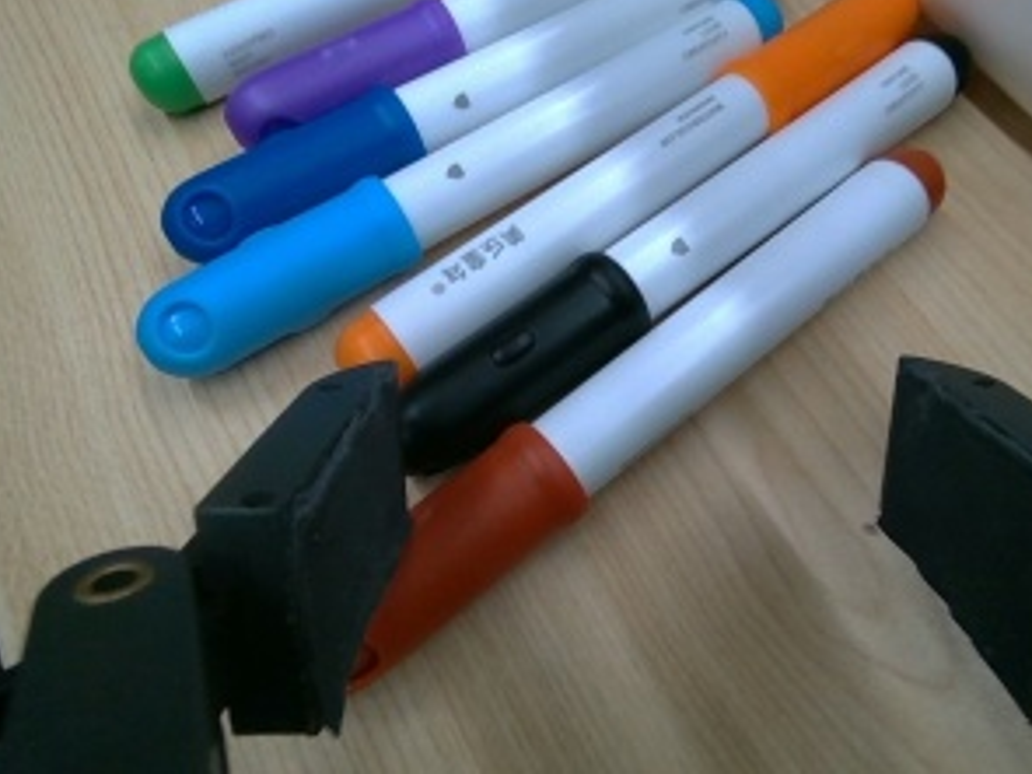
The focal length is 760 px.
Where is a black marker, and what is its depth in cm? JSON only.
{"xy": [540, 355], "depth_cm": 11.9}
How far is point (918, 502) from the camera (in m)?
0.088
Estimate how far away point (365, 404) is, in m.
0.081
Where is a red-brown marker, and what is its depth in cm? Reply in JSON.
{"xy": [662, 422], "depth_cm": 11.8}
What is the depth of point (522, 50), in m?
0.146
